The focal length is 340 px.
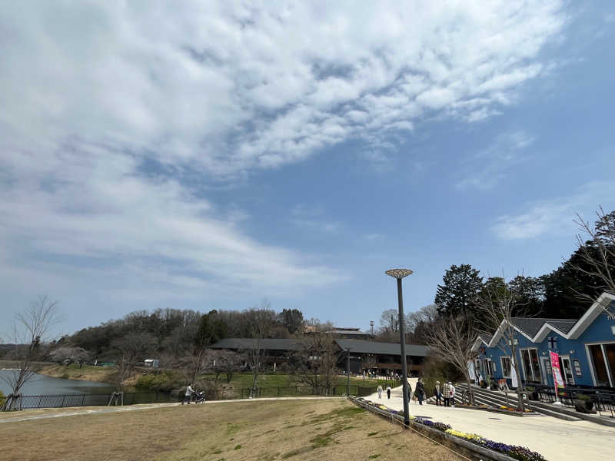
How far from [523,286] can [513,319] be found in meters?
25.1

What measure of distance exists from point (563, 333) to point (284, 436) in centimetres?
1875

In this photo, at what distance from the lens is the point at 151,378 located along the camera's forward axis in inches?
2314

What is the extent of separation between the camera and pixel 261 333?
47.7 m

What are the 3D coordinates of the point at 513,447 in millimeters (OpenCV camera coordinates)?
(4817, 5068, 7824)

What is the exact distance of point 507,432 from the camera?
35.7 ft

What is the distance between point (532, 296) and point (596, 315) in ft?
123

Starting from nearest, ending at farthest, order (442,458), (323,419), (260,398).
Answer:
1. (442,458)
2. (323,419)
3. (260,398)

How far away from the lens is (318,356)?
1777 inches

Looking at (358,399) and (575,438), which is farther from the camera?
(358,399)

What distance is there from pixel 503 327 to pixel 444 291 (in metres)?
32.3

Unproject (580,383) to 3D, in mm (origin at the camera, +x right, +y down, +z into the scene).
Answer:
(16473, 9270, 20266)

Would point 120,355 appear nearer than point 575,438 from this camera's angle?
No

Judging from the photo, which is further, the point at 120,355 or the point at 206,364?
the point at 120,355

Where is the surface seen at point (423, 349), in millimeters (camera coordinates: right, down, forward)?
(23296, 23911, 67062)

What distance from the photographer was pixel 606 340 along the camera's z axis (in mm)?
18578

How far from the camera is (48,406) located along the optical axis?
115ft

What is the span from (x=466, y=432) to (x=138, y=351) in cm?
7600

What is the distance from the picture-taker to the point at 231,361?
5981cm

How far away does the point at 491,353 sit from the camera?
31297mm

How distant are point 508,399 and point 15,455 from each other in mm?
26400

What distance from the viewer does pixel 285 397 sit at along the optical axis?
35.8 meters

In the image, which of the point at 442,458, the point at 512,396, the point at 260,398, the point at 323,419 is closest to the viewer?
the point at 442,458
